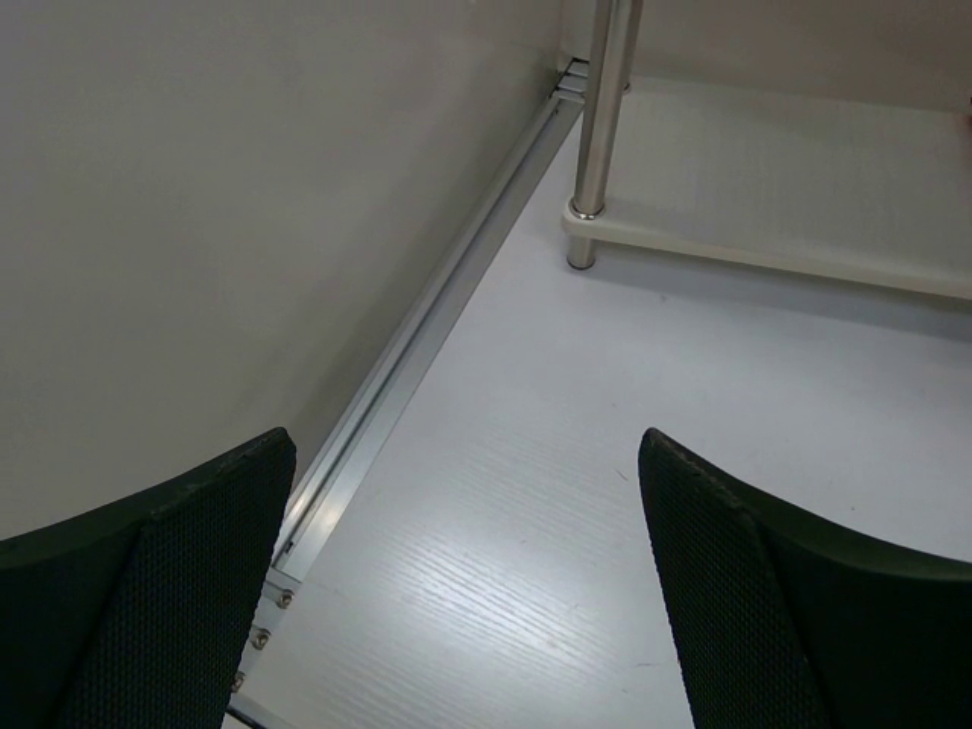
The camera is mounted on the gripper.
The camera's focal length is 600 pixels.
**Operator question: is the metal rail at (433, 318) on the right of the gripper? (yes/no)**
No

**Along the approach vector, what's the offset from the TCP to the metal rail at (433, 318)?**
288 millimeters

